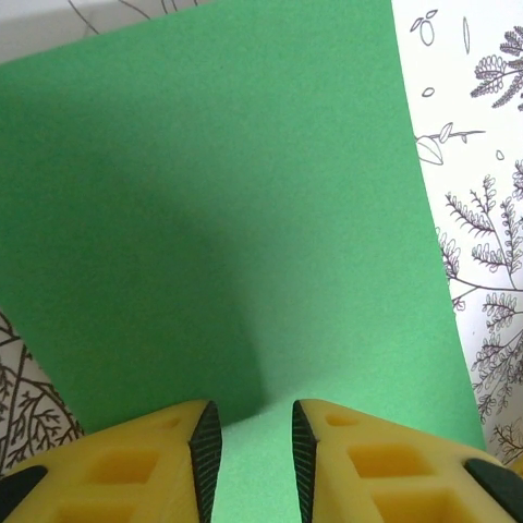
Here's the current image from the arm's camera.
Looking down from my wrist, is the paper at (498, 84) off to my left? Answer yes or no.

No.

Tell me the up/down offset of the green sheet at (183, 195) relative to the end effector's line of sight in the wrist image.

Up: 48 mm.

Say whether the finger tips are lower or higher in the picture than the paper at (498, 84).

Lower.

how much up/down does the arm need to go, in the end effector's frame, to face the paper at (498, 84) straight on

Up: 65 mm.

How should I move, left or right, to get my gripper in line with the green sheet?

Left.

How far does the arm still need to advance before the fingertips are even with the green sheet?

9 mm.

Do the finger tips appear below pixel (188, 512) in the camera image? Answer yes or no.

No.

